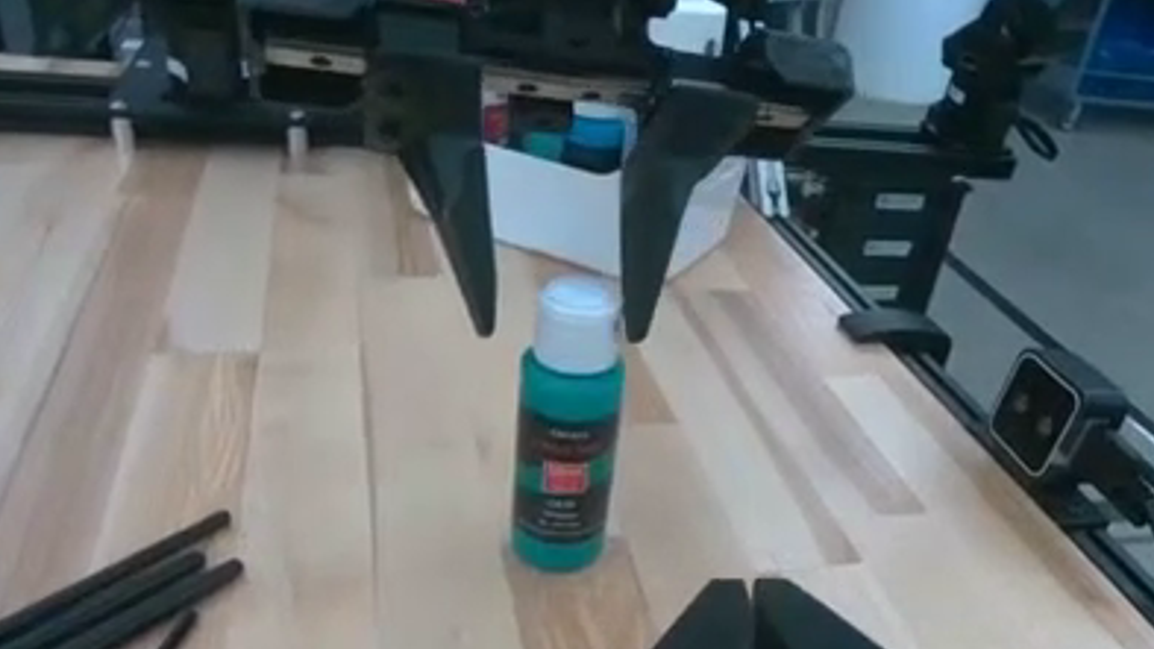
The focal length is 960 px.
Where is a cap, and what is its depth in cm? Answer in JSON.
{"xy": [577, 315], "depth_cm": 28.5}
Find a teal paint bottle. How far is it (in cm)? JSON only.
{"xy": [571, 394], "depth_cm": 29.4}
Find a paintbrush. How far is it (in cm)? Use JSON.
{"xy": [36, 615], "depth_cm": 28.1}
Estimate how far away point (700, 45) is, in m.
0.521
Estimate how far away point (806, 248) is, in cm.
63.5
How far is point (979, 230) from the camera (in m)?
3.387
